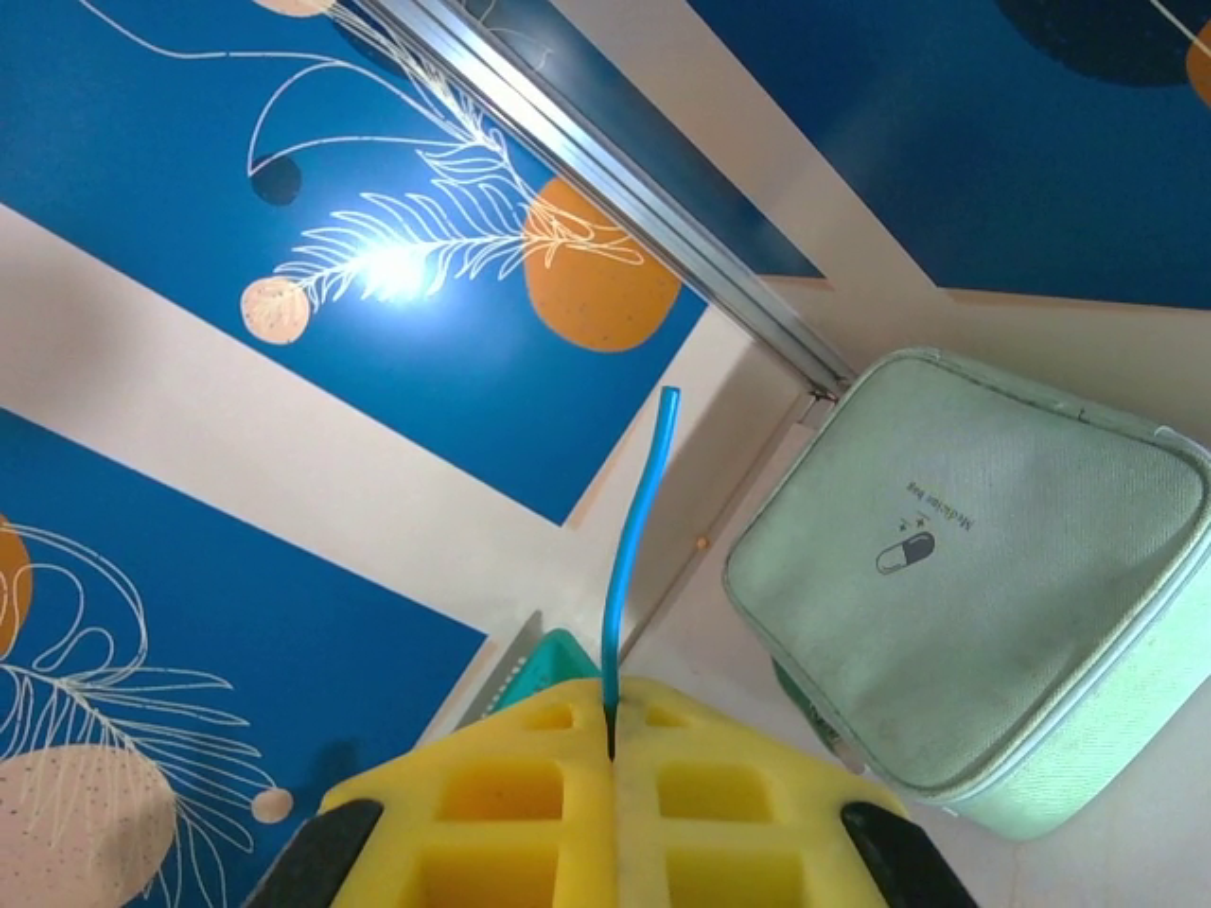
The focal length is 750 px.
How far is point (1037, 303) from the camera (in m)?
0.419
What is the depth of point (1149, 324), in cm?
37.2
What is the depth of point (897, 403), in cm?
50.2
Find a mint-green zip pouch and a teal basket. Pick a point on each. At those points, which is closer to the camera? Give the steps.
Mint-green zip pouch: at (973, 585), depth: about 40.0 cm
Teal basket: at (557, 661), depth: about 65.4 cm
Depths: 40.0 < 65.4
Closer: mint-green zip pouch
